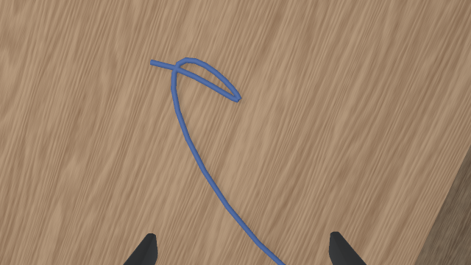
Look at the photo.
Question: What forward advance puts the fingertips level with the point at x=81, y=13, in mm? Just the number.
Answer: 190

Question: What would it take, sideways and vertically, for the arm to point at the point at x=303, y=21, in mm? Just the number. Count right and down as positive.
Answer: [61, -113]

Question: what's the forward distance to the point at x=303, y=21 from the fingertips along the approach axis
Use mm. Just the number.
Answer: 189

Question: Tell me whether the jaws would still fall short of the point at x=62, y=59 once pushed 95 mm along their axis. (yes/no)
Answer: Yes.

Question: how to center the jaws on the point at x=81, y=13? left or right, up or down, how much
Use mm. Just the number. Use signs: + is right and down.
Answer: [-159, -121]

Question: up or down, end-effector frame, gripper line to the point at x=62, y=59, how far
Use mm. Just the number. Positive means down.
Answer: -77

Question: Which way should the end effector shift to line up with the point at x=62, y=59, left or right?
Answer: left

